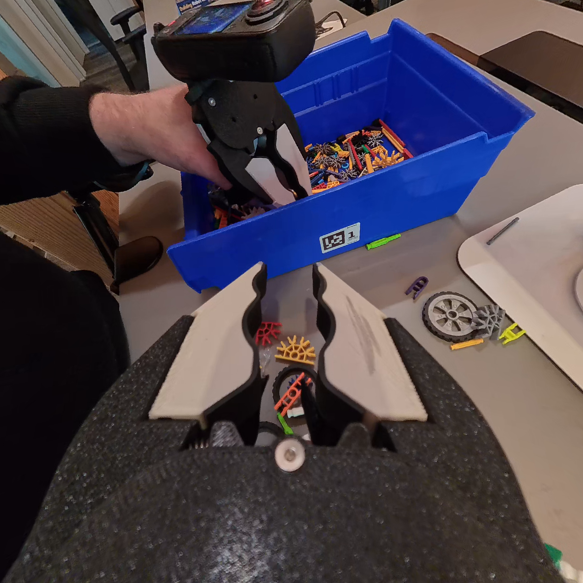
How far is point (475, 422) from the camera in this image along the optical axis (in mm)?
61

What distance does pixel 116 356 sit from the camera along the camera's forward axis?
10.48 inches

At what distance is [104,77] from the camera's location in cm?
344.9

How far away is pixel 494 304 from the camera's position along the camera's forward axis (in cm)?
22.2

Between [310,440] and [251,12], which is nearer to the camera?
[251,12]

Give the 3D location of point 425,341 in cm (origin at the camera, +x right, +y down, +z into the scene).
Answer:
(11.7, 4.4, 22.1)

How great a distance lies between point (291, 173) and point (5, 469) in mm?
310

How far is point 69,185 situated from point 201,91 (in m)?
0.20

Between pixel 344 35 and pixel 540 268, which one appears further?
pixel 344 35

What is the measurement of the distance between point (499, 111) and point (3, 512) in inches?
16.95

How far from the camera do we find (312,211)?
0.656 feet

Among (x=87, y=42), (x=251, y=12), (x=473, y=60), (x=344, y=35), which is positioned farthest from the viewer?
(x=87, y=42)

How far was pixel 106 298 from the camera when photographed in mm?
307

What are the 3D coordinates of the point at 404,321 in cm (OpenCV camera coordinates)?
(10.4, 2.9, 23.2)

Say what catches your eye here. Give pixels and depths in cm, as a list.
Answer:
- lime rod (382, 241): 27.1 cm
- white board (529, 269): 22.6 cm
- red connector (268, 332): 25.3 cm
- lime clip (511, 332): 20.4 cm
- yellow rod (465, 344): 20.9 cm
- yellow connector (295, 350): 23.4 cm

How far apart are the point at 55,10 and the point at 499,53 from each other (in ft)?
19.84

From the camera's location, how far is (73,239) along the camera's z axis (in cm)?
59.5

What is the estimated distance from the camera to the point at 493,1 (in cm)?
44.8
